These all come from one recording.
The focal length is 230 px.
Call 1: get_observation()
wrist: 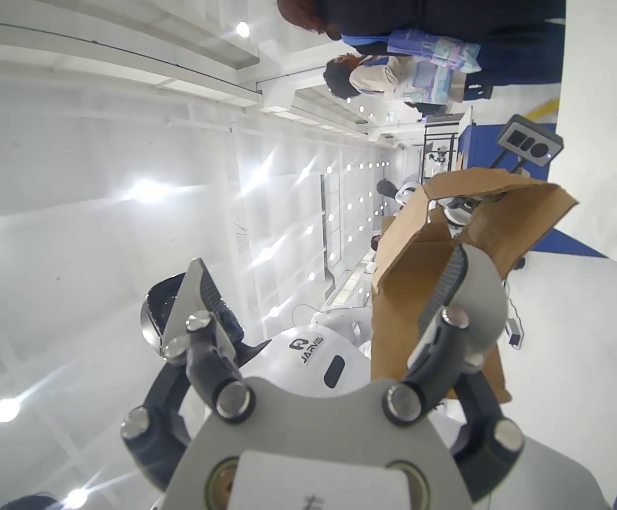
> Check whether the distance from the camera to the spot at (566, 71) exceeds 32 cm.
Yes.
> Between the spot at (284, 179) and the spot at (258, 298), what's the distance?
285 cm.
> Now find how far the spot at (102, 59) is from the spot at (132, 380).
443 cm.
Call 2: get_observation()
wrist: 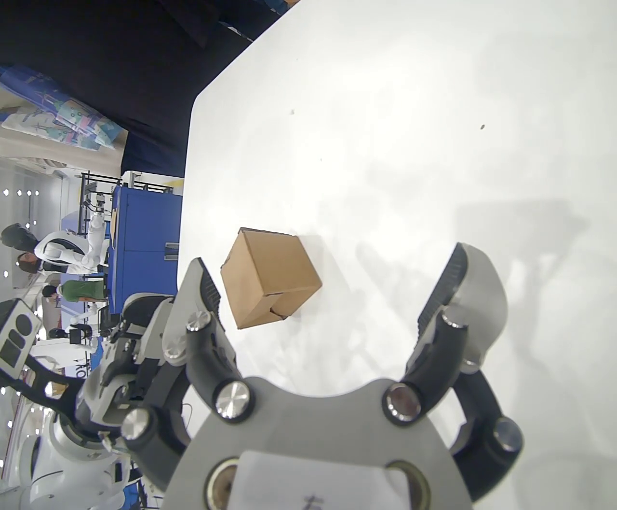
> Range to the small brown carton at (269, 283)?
23 cm.
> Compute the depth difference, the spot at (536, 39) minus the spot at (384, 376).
-7 cm.
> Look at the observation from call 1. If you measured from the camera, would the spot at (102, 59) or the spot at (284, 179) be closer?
The spot at (102, 59).
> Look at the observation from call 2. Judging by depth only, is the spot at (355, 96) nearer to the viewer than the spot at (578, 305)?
No.
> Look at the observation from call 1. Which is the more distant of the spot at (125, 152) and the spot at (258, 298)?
The spot at (258, 298).
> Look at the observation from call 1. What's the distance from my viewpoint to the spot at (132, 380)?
320 cm.
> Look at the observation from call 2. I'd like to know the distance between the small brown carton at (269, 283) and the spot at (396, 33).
28 cm.
